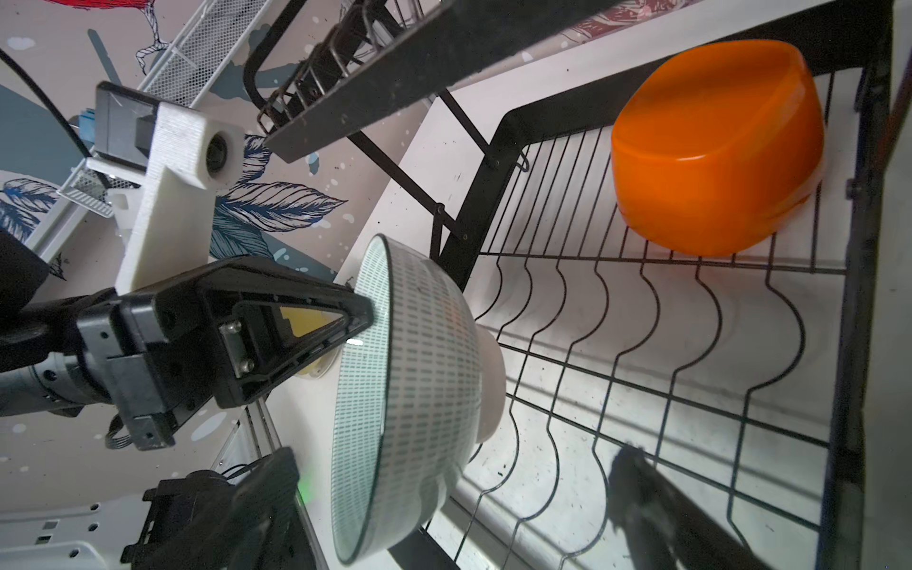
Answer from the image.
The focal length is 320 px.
1. How far must I push the gripper forward so the fingertips line up with the orange bowl at (715,147), in millimeters?
The orange bowl at (715,147): 120mm.
2. sideways + vertical offset from gripper axis to the orange bowl at (715,147)
I need it in millimeters.
Translate 142mm right and 70mm up.
